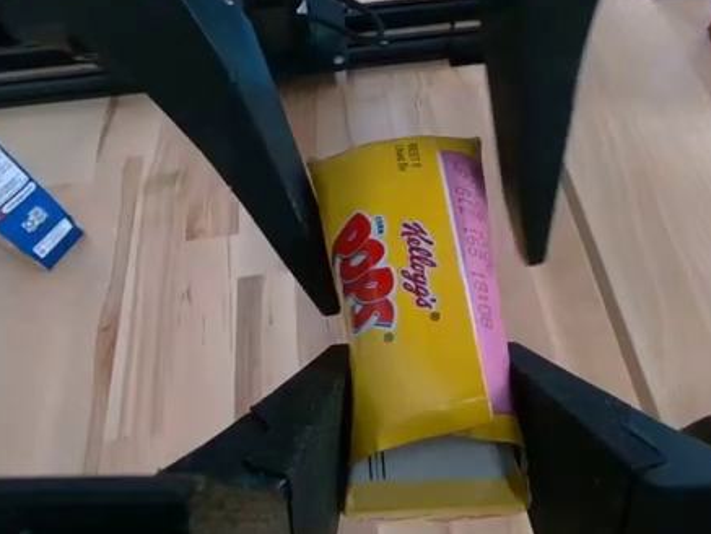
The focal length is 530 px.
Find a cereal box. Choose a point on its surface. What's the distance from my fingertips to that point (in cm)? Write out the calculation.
Where the fingertips would meet: at (434, 365), depth ≈ 10.9 cm
Cereal box: at (401, 197), depth ≈ 10.4 cm
Forward = object depth − fingertip depth = 10.4 − 10.9 = -0.5 cm
Right of the fingertips ≈ -0.7 cm
Down from the fingertips ≈ -3.4 cm
Total distance = √(forward² + right² + down²) = √((-0.5)² + (-0.7)² + (-3.4)²) = 3.5 cm
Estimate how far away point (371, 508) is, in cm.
8.8
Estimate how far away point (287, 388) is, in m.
0.083
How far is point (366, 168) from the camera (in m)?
0.109
